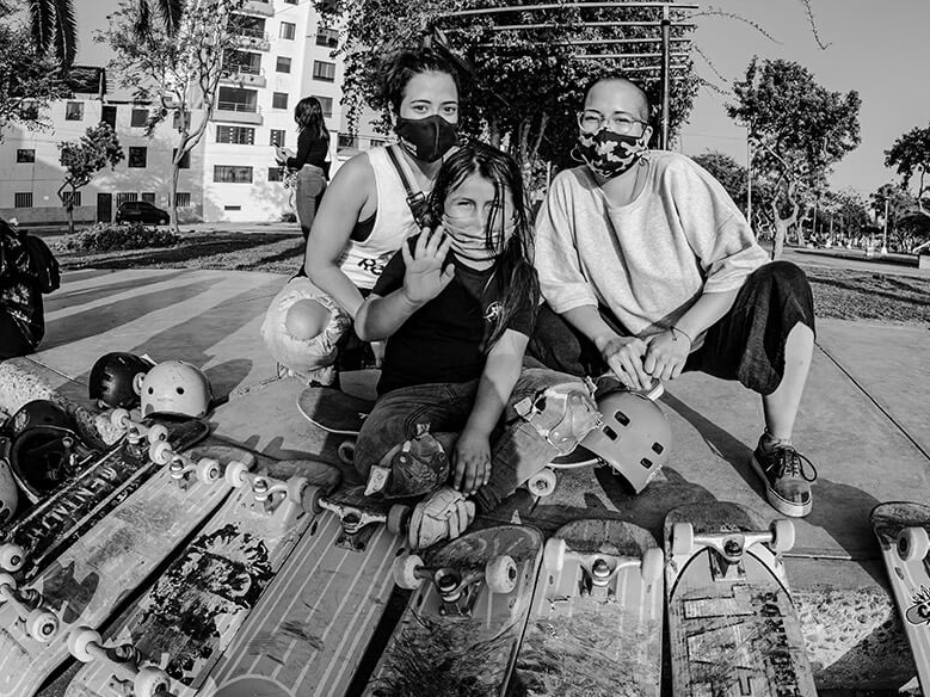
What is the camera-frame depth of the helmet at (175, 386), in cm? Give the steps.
Edge pixels: (139, 392), (211, 392)
Actual size across the line of sight ≈ 36.8 cm
Apparent size = 211 − 139 = 72 px
Focal length ≈ 670 px
Distance from the camera = focal length × actual size ÷ apparent size = 670 × 36.8 ÷ 72 = 342.4 cm
